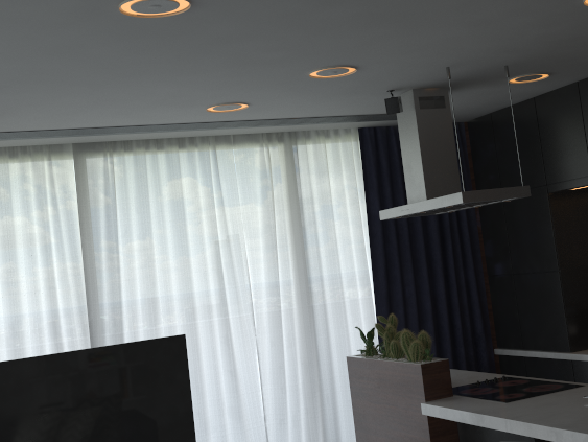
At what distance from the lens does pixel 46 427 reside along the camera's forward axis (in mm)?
4792

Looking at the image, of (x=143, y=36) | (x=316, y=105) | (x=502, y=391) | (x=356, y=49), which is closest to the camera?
(x=143, y=36)

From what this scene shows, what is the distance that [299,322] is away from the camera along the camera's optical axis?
6731 millimetres

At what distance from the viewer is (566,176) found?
6074 millimetres

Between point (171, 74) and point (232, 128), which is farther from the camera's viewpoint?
point (232, 128)

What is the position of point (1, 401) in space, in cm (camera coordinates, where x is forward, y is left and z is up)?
(473, 142, -87)

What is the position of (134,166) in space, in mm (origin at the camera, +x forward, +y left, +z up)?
(6415, 1081, 375)

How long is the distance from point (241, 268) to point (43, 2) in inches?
142

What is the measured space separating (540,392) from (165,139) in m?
3.11

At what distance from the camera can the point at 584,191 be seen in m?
6.40

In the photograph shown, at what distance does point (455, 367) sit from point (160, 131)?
290cm

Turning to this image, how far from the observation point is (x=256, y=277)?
21.7ft

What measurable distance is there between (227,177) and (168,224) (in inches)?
20.6

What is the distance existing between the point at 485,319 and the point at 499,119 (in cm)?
158

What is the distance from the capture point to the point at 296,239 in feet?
22.1

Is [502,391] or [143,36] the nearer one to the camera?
[143,36]

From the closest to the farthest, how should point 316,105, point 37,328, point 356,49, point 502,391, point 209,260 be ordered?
point 356,49 < point 502,391 < point 316,105 < point 37,328 < point 209,260

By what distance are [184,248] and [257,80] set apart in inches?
75.6

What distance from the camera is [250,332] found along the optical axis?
21.6 feet

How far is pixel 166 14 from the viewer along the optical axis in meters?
3.43

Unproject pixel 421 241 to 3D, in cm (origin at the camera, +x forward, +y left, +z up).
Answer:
(699, -97, -16)

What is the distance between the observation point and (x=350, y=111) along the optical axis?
610 cm
